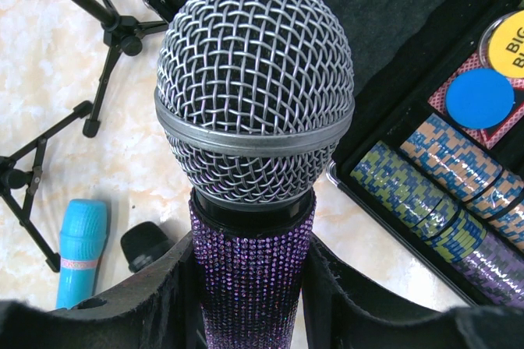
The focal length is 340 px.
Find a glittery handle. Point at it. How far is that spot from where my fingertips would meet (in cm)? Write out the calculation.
Where the fingertips would meet: at (253, 235), depth ≈ 14.9 cm
Glittery handle: at (249, 265), depth ≈ 9.7 cm
Ahead = object depth − fingertip depth = 9.7 − 14.9 = -5.2 cm
Right of the fingertips ≈ 0.0 cm
Down from the fingertips ≈ 0.1 cm
Total distance = √(ahead² + right² + down²) = √((-5.2)² + 0.0² + 0.1²) = 5.2 cm
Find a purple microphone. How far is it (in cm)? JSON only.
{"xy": [253, 95], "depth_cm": 6.6}
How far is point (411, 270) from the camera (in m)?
0.303
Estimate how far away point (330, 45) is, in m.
0.070
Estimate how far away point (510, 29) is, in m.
0.259
